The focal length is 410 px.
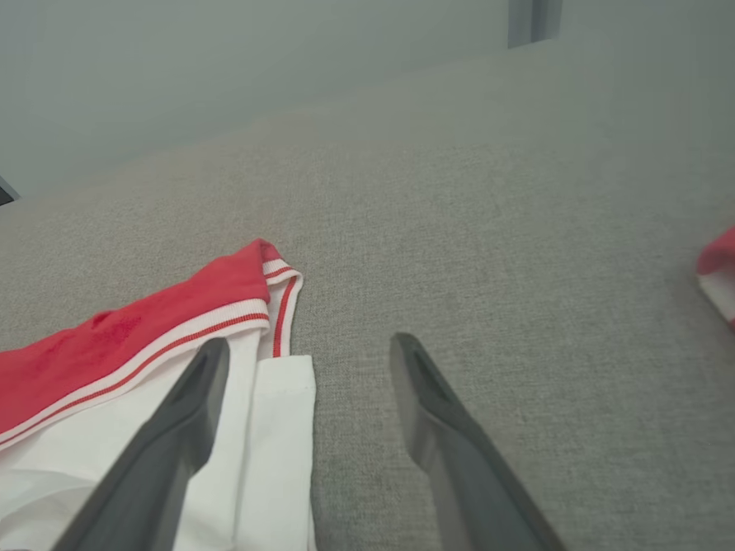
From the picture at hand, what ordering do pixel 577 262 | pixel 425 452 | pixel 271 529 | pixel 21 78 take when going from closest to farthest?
pixel 425 452 < pixel 271 529 < pixel 577 262 < pixel 21 78

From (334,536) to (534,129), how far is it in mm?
244

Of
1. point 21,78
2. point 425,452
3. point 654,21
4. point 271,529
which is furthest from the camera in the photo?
point 21,78

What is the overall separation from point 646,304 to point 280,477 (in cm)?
15.5

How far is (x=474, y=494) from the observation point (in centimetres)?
6.7

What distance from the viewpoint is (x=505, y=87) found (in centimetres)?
30.9

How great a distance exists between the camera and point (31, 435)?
0.17 meters

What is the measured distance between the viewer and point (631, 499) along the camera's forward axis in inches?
5.17

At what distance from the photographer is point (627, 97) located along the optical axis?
26.8 centimetres

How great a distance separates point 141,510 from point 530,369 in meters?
0.14

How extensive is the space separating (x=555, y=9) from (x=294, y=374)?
674mm

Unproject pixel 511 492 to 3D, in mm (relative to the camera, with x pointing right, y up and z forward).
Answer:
(23, -35, 67)

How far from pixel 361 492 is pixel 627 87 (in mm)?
282

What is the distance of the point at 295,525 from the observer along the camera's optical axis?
0.13 meters

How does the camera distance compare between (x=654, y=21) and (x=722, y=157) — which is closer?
(x=722, y=157)

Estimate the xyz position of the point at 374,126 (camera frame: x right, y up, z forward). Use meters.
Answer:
(0.003, 0.109, 0.312)

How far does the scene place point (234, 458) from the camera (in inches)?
5.87

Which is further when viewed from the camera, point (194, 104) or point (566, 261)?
point (194, 104)

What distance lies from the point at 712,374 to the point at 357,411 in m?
0.12

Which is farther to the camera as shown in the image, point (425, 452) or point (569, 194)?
point (569, 194)

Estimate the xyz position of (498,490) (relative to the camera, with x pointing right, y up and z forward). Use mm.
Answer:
(21, -35, 67)

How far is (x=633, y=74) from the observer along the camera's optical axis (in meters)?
0.29

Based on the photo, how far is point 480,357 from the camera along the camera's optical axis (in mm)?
168
